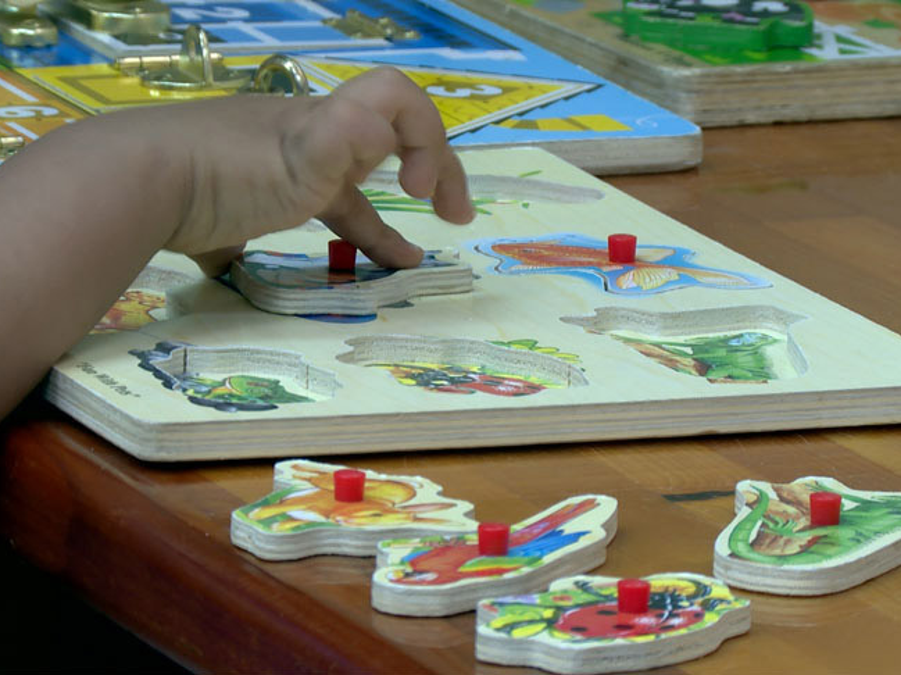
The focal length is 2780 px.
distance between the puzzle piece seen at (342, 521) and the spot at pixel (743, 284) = 26.3 centimetres
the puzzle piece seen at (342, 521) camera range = 80.6 centimetres
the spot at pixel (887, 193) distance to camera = 119.9 centimetres
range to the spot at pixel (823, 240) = 112.0 centimetres
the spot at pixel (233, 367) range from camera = 92.0 centimetres
